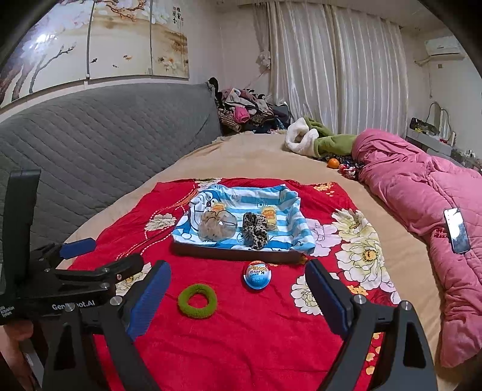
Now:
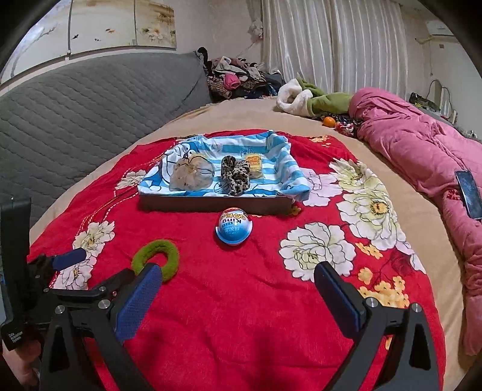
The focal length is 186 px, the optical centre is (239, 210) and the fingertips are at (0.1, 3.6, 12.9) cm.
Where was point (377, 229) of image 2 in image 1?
[366, 274]
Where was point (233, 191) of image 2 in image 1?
[255, 246]
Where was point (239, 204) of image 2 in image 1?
[260, 256]
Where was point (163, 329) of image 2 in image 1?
[211, 353]
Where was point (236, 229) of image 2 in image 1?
[261, 278]
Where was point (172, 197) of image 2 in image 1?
[204, 247]
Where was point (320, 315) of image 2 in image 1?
[322, 339]
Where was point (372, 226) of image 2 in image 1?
[362, 271]
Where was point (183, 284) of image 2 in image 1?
[222, 319]
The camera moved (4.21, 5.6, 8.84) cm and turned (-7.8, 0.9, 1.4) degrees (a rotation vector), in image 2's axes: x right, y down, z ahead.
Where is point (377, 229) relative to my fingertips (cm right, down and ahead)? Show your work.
Same point in image 1: (366, 274)
Lens distortion: too large to triangulate
Estimated depth ≈ 24.7 cm
Right of the camera ≈ 23.3 cm
Down from the camera ≈ 3.3 cm
Offset = (right, down, depth) - fingertips = (23.3, 3.3, 24.7) - (0.1, 3.6, 12.9) = (23.2, -0.3, 11.8) cm
Between the fingers? no
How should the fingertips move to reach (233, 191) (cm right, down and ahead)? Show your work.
Same point in image 1: (255, 246)
Lens distortion: small
Without the rotation = (255, 246) rotated by (7.8, -0.9, -1.4) degrees = (252, 220)
Shift in y = 220 - 191 = 29 px
Pixels from centre = 220 - 210 = 10 px
Depth = (focal length * move down - pixels from centre * move ahead) / shift = (186 * 5.6 - 10 * 8.84) / 29 = (1041.6 - 88.4) / 29 = 953.2 / 29 = 32.9 cm
Right of the camera ≈ -1.2 cm
Down from the camera ≈ -3.3 cm
Offset = (right, down, depth) - fingertips = (-1.2, -3.3, 32.9) - (0.1, 3.6, 12.9) = (-1.3, -6.9, 20.0) cm
Between the fingers? no
